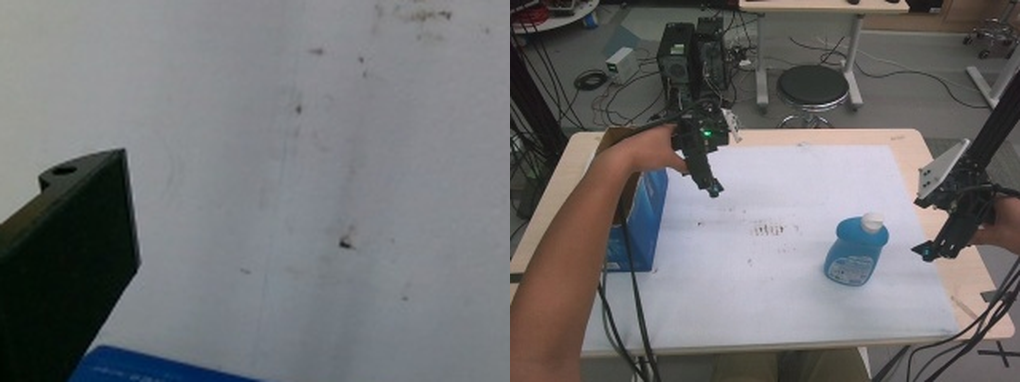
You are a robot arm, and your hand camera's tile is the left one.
[request] What depth does the camera see pixel column 260, row 125 at?
A: 6 inches
B: 11 inches
[reply] B
[request] the depth at pixel column 284, row 232?
A: 24 inches
B: 11 inches
C: 5 inches
[reply] B
[request] Depth of pixel column 369, row 339 from the viewer?
A: 52 inches
B: 11 inches
C: 24 inches
[reply] B
